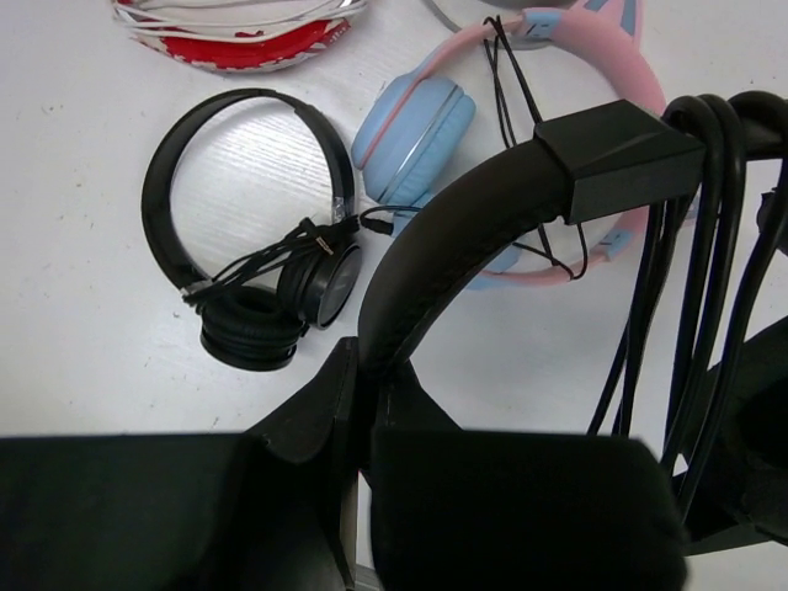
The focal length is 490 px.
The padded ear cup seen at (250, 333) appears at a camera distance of 31 centimeters.
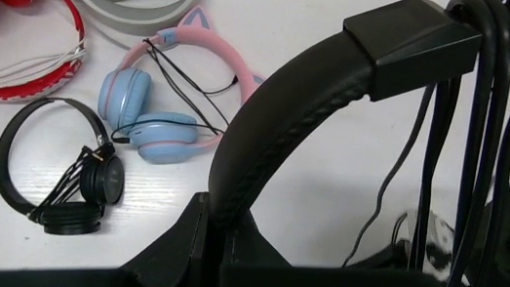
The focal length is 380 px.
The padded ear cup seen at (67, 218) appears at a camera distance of 45 centimeters.
